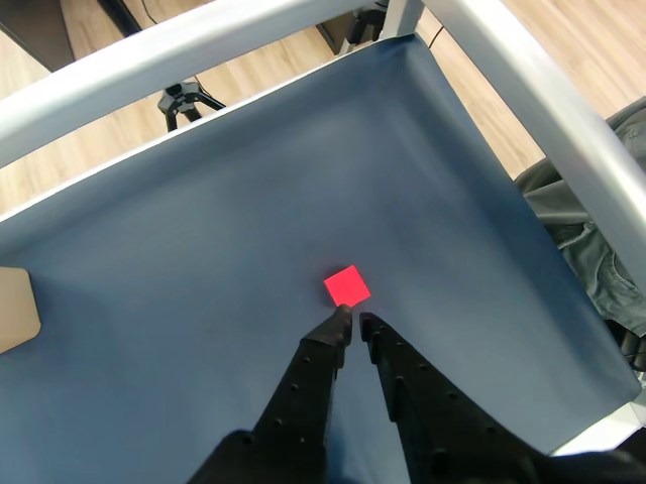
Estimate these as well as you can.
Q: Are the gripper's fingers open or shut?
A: The fingers are slightly open.
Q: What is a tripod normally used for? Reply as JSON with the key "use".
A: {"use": "holding a camera or other equipment steady"}
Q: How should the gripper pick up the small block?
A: Grip opposite sides gently
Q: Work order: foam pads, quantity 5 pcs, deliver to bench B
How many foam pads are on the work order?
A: 5 pcs
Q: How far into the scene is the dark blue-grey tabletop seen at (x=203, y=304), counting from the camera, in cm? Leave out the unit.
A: 19.3
